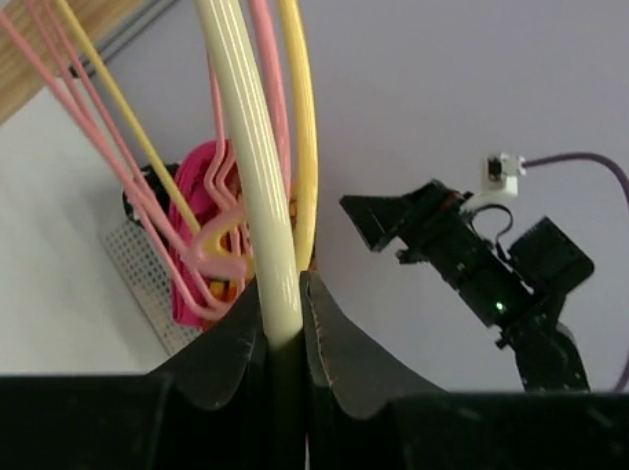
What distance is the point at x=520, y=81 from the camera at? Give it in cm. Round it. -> 77 centimeters
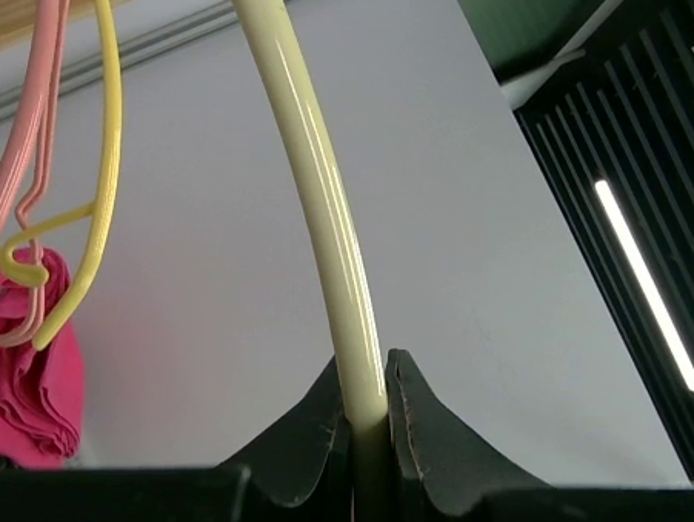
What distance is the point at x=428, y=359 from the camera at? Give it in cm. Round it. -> 95 centimeters
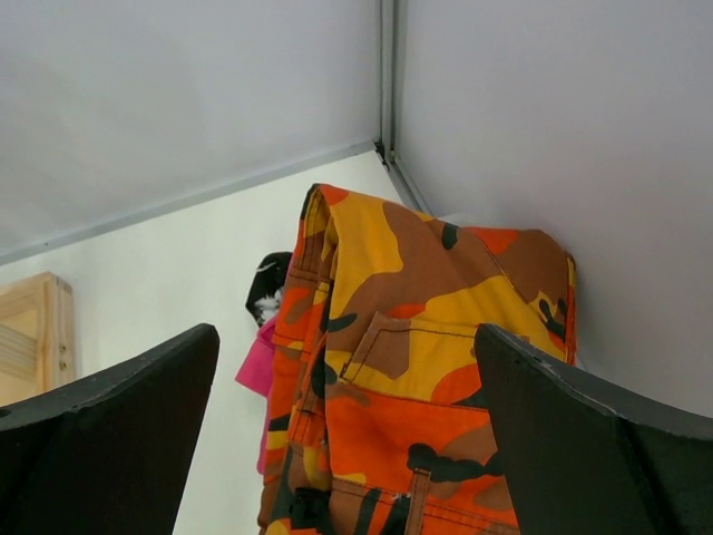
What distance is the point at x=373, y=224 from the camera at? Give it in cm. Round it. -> 32 centimeters
